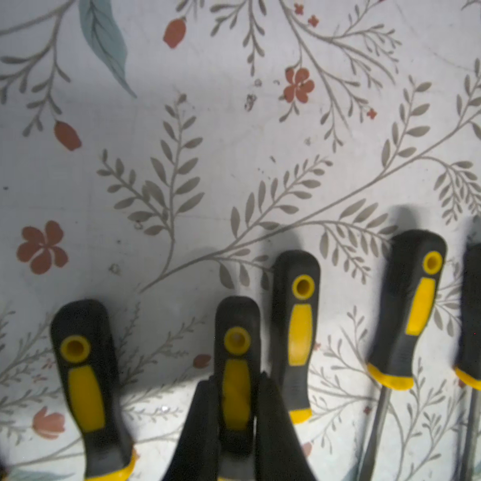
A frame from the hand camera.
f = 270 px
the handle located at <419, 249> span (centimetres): 6.0
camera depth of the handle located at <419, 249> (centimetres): 10.2
